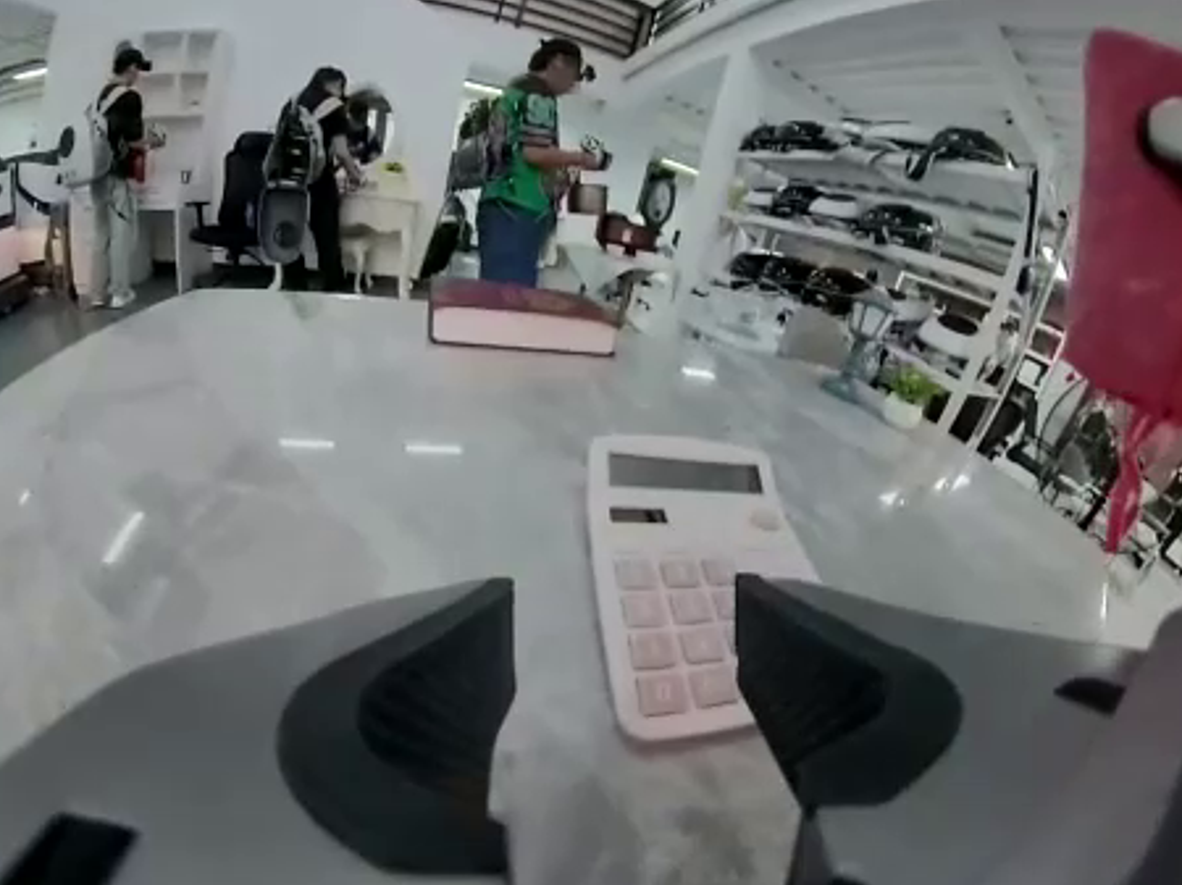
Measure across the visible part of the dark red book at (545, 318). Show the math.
Real size: about 21.4 cm
Opposite edges: (428, 310), (617, 324)
Size in the image = sqrt((617 - 428)^2 + (324 - 310)^2) = 190 px
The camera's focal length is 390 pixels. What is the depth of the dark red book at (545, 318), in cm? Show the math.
Depth = focal length * real size / size in the image = 390 * 21.4 / 190 = 43.9 cm
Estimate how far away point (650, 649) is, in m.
0.14
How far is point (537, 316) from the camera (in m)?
0.43
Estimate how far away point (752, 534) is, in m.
0.20
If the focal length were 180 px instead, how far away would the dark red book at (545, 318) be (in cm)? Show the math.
Depth = focal length * real size / size in the image = 180 * 21.4 / 190 = 20.3 cm
